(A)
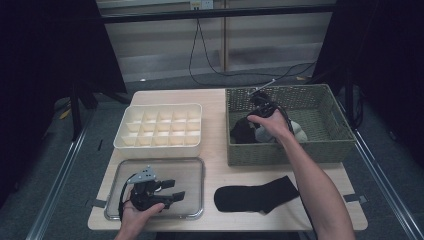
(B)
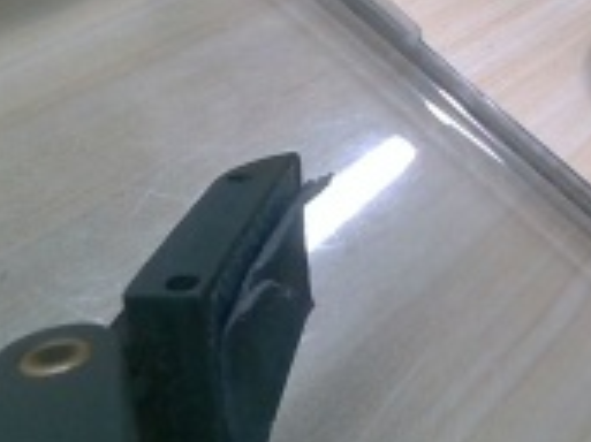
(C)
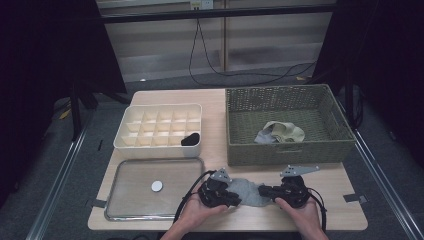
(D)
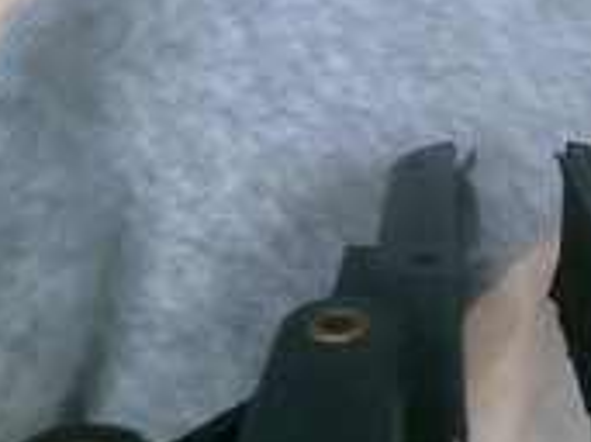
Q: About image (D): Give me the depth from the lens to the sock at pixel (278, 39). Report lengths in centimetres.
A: The camera is 12.1 cm from the sock at pixel (278, 39).
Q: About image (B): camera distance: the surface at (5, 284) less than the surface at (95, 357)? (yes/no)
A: No.
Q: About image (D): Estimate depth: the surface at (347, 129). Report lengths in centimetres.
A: About 10.4 cm.
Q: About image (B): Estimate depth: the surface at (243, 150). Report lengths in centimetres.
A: 17.3 cm from the camera.
